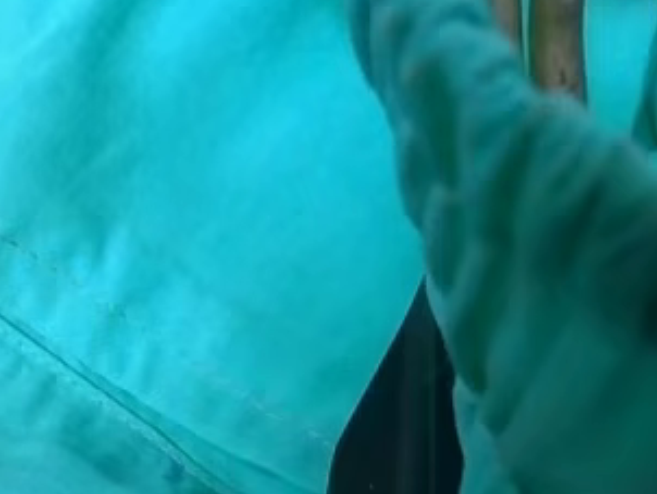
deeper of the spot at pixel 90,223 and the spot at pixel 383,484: the spot at pixel 90,223
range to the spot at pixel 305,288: 4.3 inches
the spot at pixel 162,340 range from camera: 4.4 inches
